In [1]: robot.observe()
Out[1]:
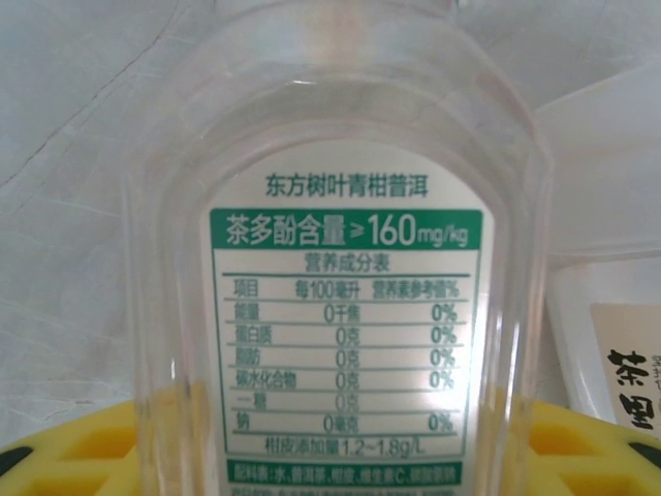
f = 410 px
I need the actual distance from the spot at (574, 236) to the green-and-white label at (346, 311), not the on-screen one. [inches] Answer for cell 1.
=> 2.3 inches
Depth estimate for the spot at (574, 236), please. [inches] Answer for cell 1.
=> 3.3 inches
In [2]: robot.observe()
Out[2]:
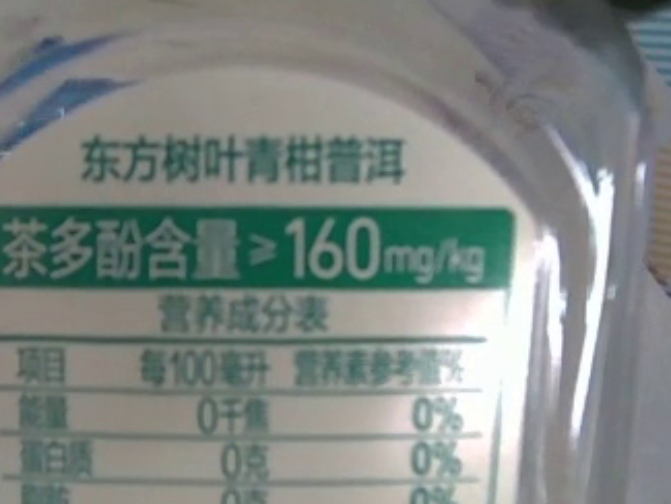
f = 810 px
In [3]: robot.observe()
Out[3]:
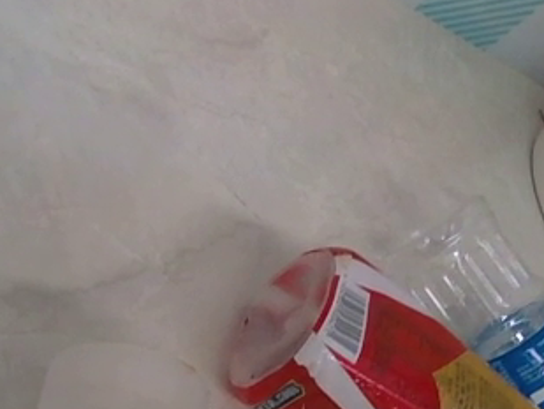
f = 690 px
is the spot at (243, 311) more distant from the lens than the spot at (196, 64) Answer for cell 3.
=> no
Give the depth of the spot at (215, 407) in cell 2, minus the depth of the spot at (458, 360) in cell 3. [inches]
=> -9.5 inches
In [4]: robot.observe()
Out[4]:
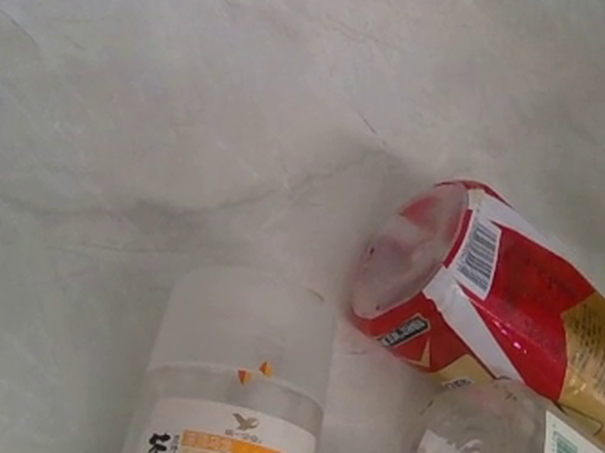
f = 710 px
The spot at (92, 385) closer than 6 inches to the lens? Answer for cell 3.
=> no
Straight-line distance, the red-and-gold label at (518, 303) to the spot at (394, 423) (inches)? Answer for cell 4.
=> 2.9 inches
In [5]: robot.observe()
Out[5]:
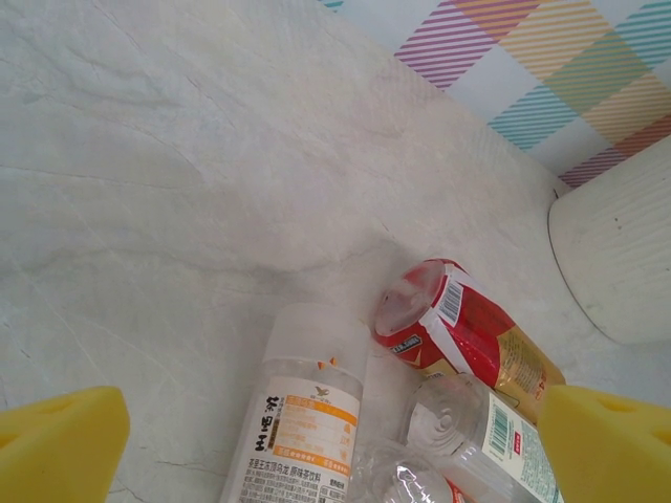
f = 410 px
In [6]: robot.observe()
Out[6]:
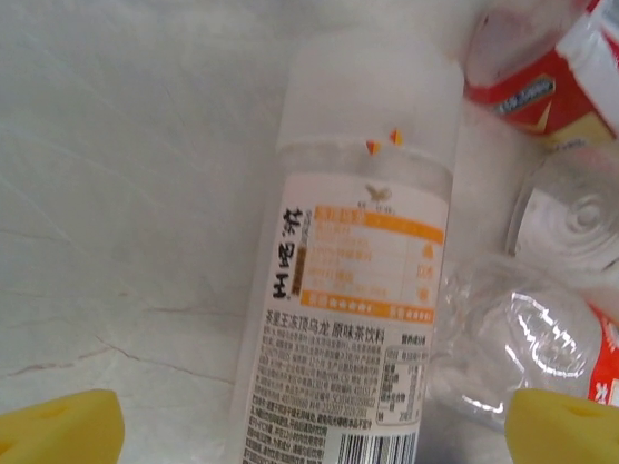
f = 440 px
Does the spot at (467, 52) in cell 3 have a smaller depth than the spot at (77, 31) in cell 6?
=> no
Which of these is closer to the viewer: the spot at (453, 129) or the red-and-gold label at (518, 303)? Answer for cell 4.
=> the red-and-gold label at (518, 303)
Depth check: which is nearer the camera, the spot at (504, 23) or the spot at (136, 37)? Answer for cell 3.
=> the spot at (136, 37)
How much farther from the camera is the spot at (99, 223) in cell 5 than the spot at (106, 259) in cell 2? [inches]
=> 6.9 inches
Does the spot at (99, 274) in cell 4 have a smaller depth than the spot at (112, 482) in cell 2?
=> no
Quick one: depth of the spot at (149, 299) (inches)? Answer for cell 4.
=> 9.9 inches
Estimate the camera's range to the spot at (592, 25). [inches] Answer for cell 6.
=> 5.5 inches
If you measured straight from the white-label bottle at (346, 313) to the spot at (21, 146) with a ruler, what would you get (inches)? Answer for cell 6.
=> 4.4 inches
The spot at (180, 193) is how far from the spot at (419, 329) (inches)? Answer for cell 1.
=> 3.6 inches
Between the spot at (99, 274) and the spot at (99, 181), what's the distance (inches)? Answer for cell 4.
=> 1.4 inches
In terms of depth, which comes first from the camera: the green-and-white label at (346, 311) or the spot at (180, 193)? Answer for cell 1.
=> the green-and-white label at (346, 311)
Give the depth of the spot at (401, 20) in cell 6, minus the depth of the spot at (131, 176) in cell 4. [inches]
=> -3.1 inches
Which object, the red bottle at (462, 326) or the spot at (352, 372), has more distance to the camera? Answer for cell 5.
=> the red bottle at (462, 326)
